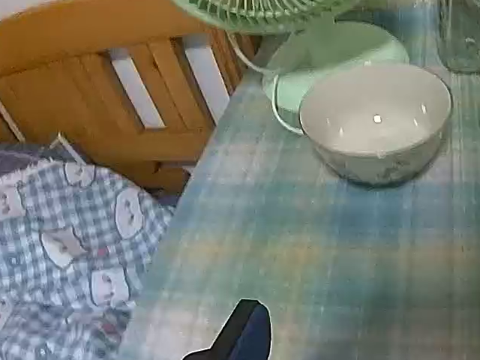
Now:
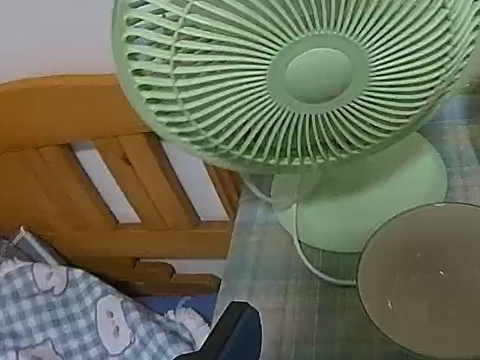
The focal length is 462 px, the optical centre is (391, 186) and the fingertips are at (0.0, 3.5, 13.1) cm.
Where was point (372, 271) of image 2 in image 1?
[311, 106]
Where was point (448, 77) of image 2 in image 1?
out of view
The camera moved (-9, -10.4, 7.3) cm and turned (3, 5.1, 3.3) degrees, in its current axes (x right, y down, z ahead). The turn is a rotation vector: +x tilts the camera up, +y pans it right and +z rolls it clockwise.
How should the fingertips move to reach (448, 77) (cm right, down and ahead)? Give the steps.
Match in image 1: out of view, so can't triangulate
Estimated depth ≈ 26.9 cm
Right of the camera ≈ 3.4 cm
Down from the camera ≈ -6.5 cm
From the fingertips = (right, down, depth) − fingertips = (3.4, -6.5, 26.9) − (0.0, 3.5, 13.1) = (3.4, -10.0, 13.8) cm
Would the fingertips close on that exact spot? no
